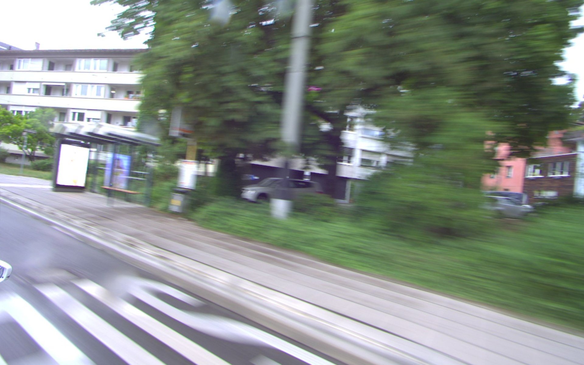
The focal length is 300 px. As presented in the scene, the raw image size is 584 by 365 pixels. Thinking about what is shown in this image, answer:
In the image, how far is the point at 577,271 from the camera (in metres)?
4.44

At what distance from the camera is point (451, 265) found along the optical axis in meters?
5.55

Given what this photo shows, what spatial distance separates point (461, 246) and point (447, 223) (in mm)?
656

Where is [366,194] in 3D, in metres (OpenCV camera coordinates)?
(1.93, 0.11, 7.94)

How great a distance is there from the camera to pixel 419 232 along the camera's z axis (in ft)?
21.0

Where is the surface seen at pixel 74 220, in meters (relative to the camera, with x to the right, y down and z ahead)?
(-5.37, 0.71, 7.37)

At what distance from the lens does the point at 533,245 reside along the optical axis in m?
4.93

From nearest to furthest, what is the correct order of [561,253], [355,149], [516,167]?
[561,253]
[355,149]
[516,167]

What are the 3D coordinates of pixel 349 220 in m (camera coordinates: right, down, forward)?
(1.55, 0.80, 8.27)

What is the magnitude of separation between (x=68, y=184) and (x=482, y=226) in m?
15.3

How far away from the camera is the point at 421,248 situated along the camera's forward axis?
638 cm

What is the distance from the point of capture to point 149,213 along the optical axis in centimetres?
973

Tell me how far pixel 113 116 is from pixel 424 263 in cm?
3668

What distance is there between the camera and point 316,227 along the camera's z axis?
25.3 ft

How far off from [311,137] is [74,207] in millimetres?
7601

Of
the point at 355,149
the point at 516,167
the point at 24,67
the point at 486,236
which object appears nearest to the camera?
the point at 486,236

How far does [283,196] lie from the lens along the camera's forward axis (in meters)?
8.60

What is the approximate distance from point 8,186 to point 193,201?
8633 millimetres

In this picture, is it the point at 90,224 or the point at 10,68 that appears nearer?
the point at 90,224

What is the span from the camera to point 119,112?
33.3 metres

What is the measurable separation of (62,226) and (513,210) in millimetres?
22667

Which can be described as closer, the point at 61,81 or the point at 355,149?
the point at 355,149

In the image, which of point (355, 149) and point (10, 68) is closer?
point (355, 149)
